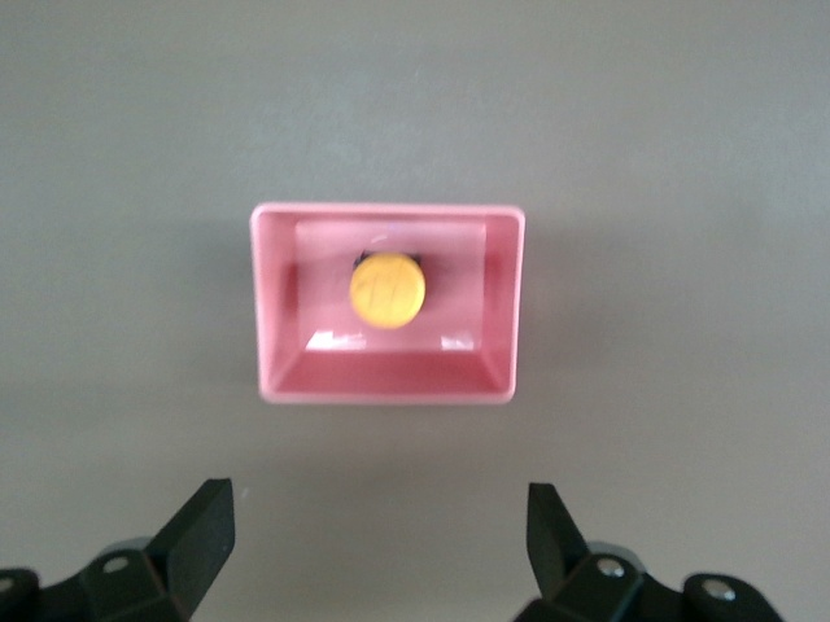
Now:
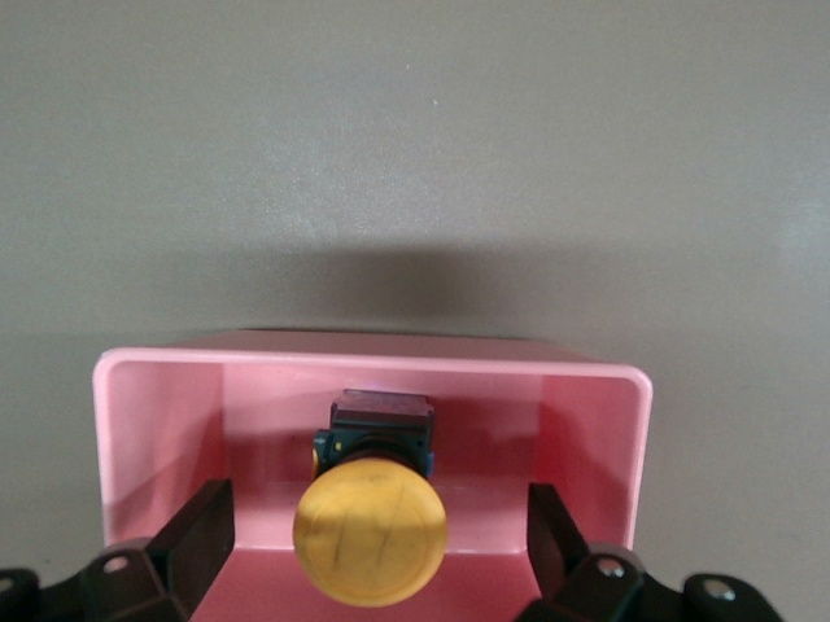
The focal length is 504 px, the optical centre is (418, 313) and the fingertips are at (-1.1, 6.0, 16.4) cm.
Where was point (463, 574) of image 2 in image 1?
[441, 357]
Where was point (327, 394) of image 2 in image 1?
[358, 250]
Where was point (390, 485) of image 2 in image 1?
[396, 263]
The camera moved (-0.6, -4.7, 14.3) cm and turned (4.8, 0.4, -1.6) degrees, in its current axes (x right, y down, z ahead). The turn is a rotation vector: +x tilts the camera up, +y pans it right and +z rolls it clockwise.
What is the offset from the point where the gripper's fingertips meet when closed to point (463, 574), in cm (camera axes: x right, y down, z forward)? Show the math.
Match in image 1: (441, 357)
Lens distortion: small
With the camera's turn undone = (441, 357) rotated by (-4.8, -0.4, 1.6) degrees = (436, 401)
Shift in y = 401 - 574 = -173 px
Pixels from centre = 401 - 313 = 88 px
Depth = (focal length * move down - pixels from centre * move ahead) / shift = (504 * (-4.7) - 88 * 14.3) / (-173) = (-2368.8 - 1258.4) / (-173) = -3627.2 / (-173) = 21.0 cm
Right of the camera = (x - centre x) * depth / focal length = (463 - 418) * 21.0 / 504 = 1.9 cm
Down from the camera = (y - centre y) * depth / focal length = (574 - 313) * 21.0 / 504 = 10.9 cm
Offset = (right, down, depth) - fingertips = (1.9, 10.9, 21.0) - (-1.1, 6.0, 16.4) = (3.0, 4.9, 4.6) cm
Between the fingers? no
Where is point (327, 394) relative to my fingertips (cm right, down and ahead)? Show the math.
Match in image 1: (358, 250)
Lens distortion: small
With the camera's turn undone = (358, 250) rotated by (-4.8, -0.4, 1.6) degrees = (356, 291)
Shift in y = 291 - 394 = -103 px
Pixels from centre = 291 - 313 = -22 px
Depth = (focal length * move down - pixels from centre * move ahead) / shift = (504 * (-4.7) - (-22) * 14.3) / (-103) = (-2368.8 - (-314.6)) / (-103) = -2054.2 / (-103) = 19.9 cm
Right of the camera = (x - centre x) * depth / focal length = (327 - 418) * 19.9 / 504 = -3.6 cm
Down from the camera = (y - centre y) * depth / focal length = (394 - 313) * 19.9 / 504 = 3.2 cm
Offset = (right, down, depth) - fingertips = (-3.6, 3.2, 19.9) - (-1.1, 6.0, 16.4) = (-2.5, -2.8, 3.5) cm
Between the fingers? no
